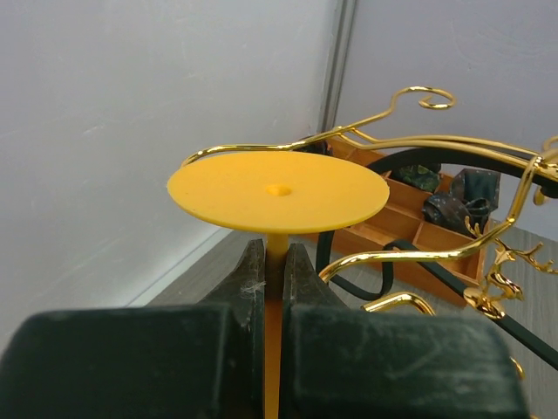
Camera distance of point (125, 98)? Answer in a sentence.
Along the camera's viewing axis, point (125, 98) is 12.5 in out.
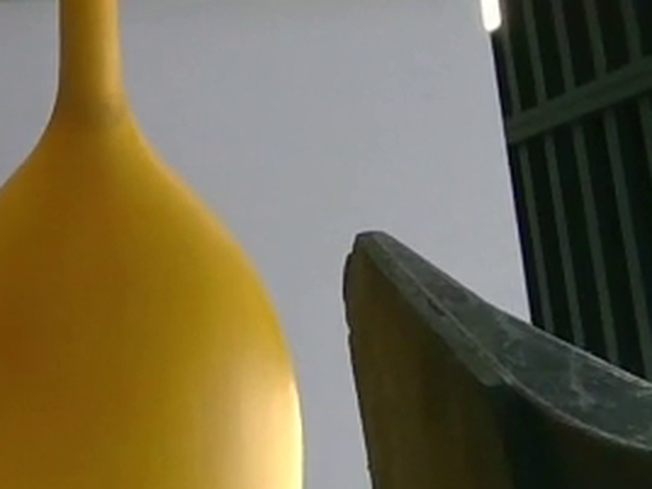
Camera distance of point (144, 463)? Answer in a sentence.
Along the camera's viewing axis, point (144, 463) is 6.1 in out.
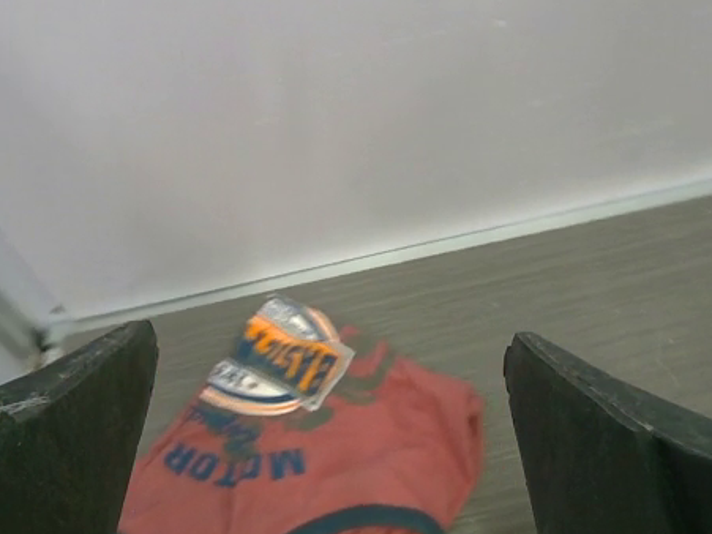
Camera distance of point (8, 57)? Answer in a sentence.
Along the camera's viewing axis, point (8, 57) is 15.9 in out.
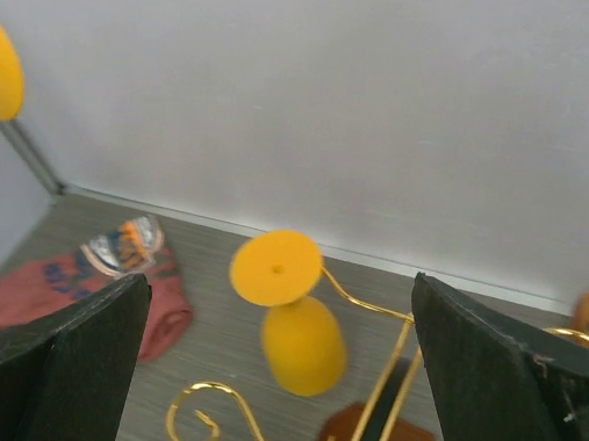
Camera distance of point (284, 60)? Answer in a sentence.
Along the camera's viewing axis, point (284, 60) is 19.0 in out.
